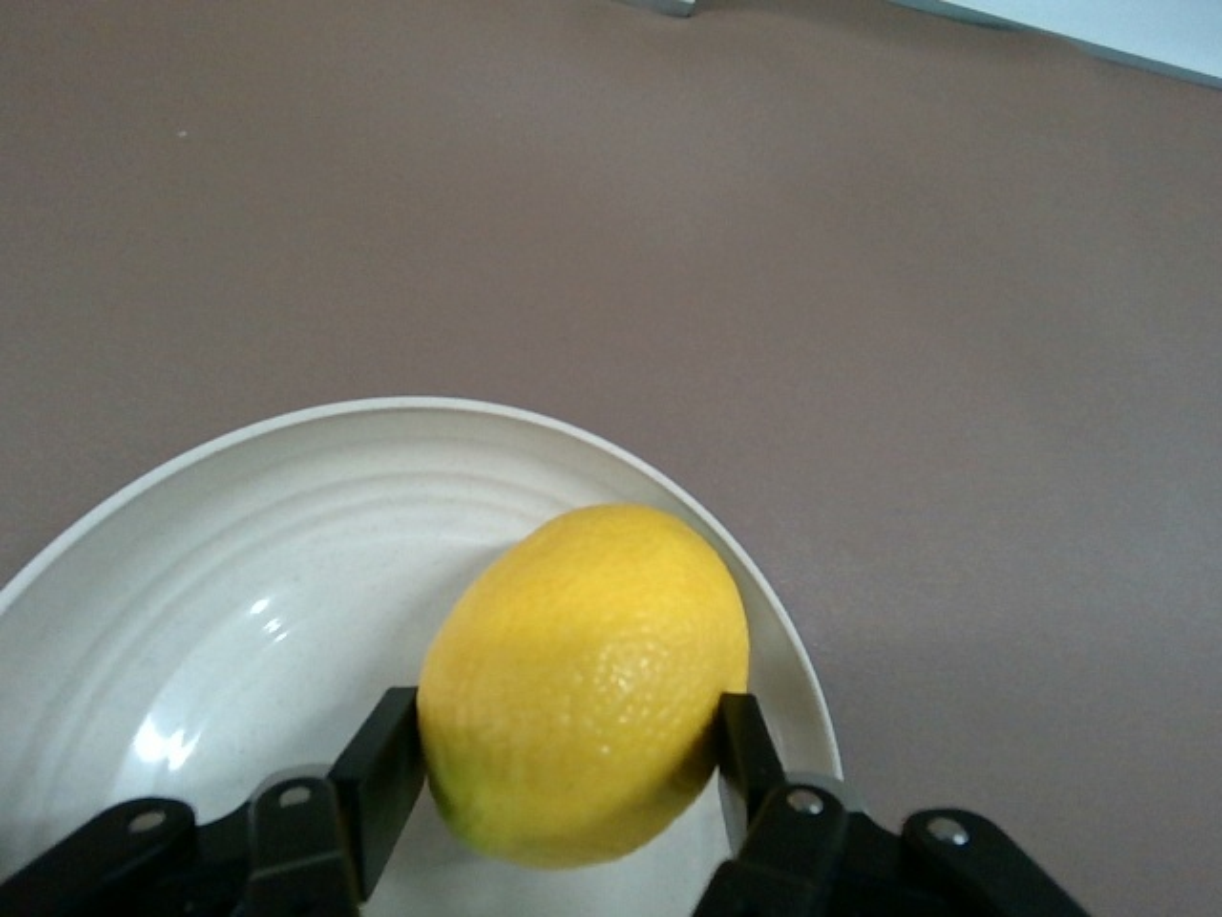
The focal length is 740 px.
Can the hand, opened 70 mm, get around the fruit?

Yes.

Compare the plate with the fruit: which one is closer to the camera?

In this photo, of the plate and the fruit, the one closer to the camera is the fruit.

